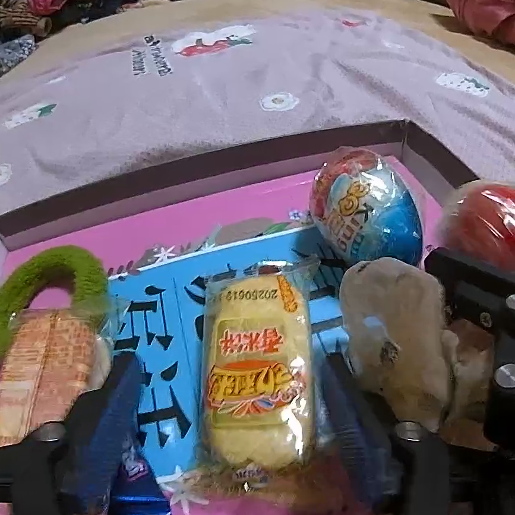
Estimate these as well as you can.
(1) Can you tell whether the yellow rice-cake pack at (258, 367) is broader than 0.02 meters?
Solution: yes
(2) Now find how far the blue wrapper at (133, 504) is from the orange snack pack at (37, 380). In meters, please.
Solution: 0.05 meters
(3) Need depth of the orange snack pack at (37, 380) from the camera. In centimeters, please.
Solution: 11 centimeters
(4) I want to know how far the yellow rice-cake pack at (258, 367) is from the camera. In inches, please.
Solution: 5 inches
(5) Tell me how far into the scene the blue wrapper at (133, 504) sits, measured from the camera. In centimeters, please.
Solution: 10 centimeters
